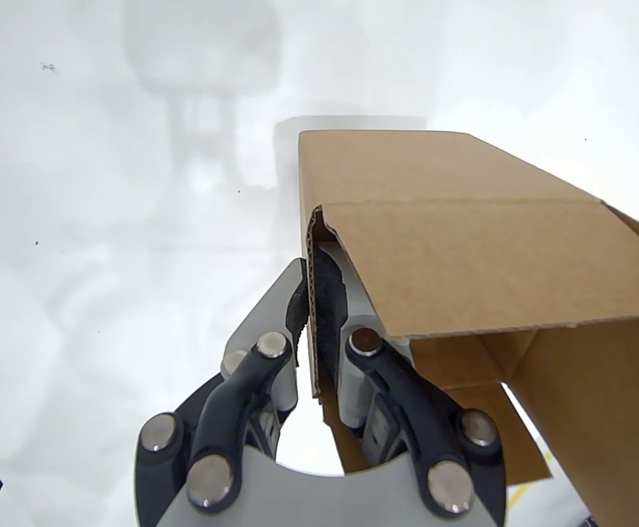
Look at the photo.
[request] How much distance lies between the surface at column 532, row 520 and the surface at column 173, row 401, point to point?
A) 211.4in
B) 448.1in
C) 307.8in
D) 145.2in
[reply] D) 145.2in
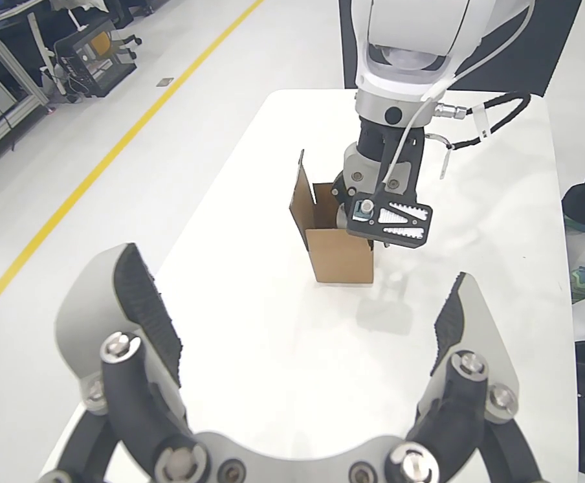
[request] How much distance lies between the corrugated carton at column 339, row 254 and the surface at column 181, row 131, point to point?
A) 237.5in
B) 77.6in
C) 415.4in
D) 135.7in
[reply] B) 77.6in
